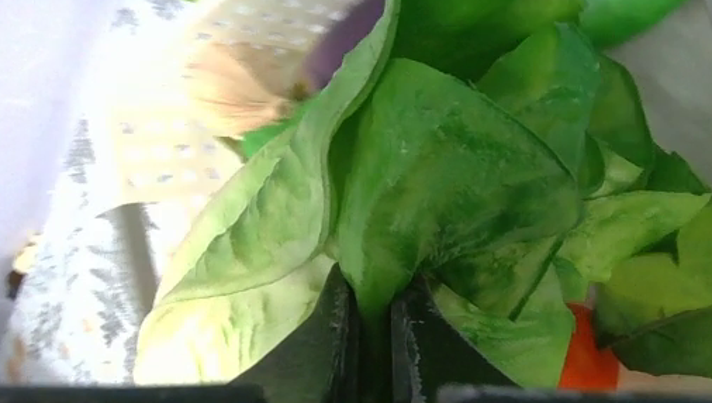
| distance from camera to the point at [21, 298] | 0.623 m |
| camera range to the point at [662, 375] | 0.192 m |
| the point at [59, 88] ↔ the point at [21, 298] distance | 0.245 m |
